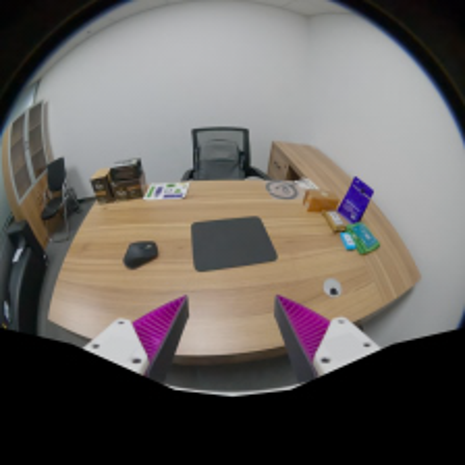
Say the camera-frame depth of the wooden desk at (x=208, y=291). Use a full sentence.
Looking through the camera, the wooden desk at (x=208, y=291) is about 460 millimeters away.
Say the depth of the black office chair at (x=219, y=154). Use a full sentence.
Looking through the camera, the black office chair at (x=219, y=154) is about 1150 millimeters away.
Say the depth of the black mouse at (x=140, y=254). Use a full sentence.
Looking through the camera, the black mouse at (x=140, y=254) is about 481 millimeters away.
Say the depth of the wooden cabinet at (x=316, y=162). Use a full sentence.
Looking through the camera, the wooden cabinet at (x=316, y=162) is about 1203 millimeters away.
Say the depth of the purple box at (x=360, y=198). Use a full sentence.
Looking through the camera, the purple box at (x=360, y=198) is about 645 millimeters away.
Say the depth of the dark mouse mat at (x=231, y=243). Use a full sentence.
Looking through the camera, the dark mouse mat at (x=231, y=243) is about 583 millimeters away.
